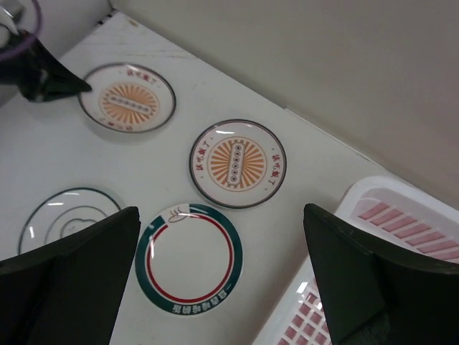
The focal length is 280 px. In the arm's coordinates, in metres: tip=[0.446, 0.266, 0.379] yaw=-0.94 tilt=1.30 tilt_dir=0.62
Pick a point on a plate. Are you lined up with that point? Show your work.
Plate: at (188, 255)
Where the gripper would land if lowered straight down: (224, 273)
Error right in the image ~ -0.059 m
Error up in the image ~ 0.029 m
Image right, in the arm's axes = (cos(yaw), sin(yaw)) = (cos(-0.94), sin(-0.94)) = (0.590, -0.808)
Image up, in the arm's axes = (-sin(yaw), cos(yaw)) = (0.808, 0.590)
Move = error right * image right + error up * image up = -0.059 * (0.590, -0.808) + 0.029 * (0.808, 0.590) = (-0.011, 0.065) m
Target = tip + move = (0.446, 0.266) + (-0.011, 0.065) = (0.435, 0.331) m
Distance to move = sqrt((-0.011)**2 + 0.065**2) = 0.066 m
Lined up (within 0.02 m)? 0.066 >= 0.02, so no
